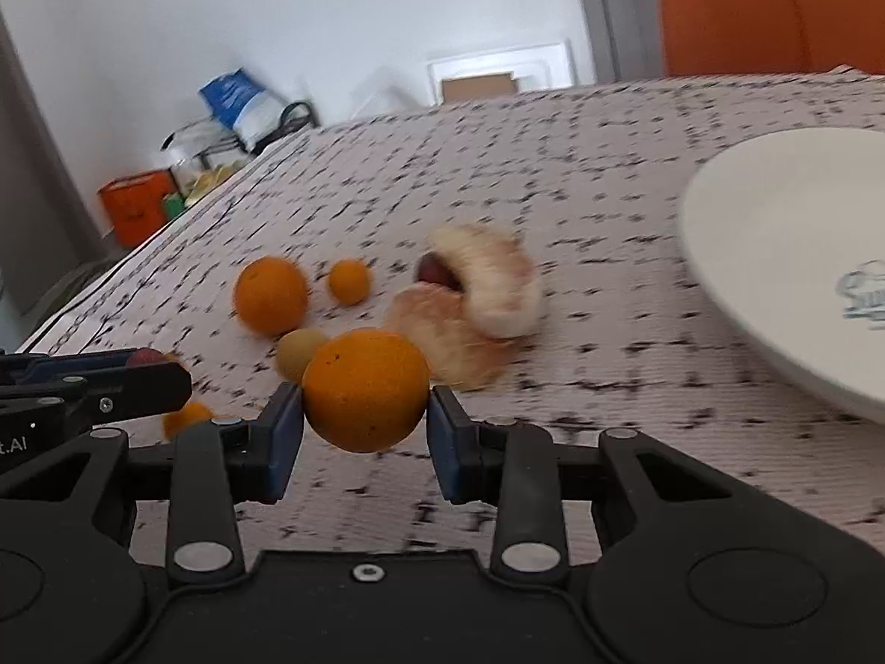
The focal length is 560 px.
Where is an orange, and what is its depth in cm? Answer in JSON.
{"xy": [362, 381], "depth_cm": 13.5}
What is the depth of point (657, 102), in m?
0.408
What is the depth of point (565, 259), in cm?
27.2
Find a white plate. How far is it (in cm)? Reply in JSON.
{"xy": [815, 236], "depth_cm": 20.4}
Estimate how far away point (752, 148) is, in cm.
23.5
